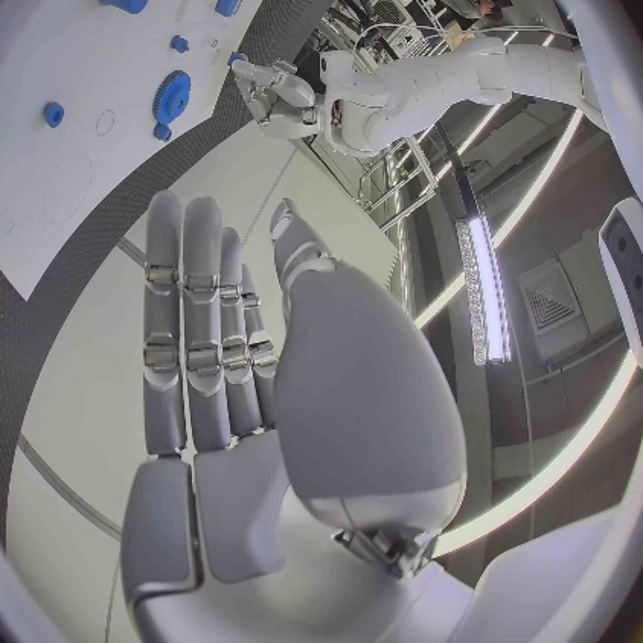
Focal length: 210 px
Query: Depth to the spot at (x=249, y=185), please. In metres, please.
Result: About 1.066 metres
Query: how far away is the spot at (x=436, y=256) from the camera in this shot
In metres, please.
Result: About 2.106 metres
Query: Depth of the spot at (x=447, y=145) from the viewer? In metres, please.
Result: About 0.510 metres
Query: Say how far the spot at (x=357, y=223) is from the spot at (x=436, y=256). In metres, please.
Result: About 1.425 metres
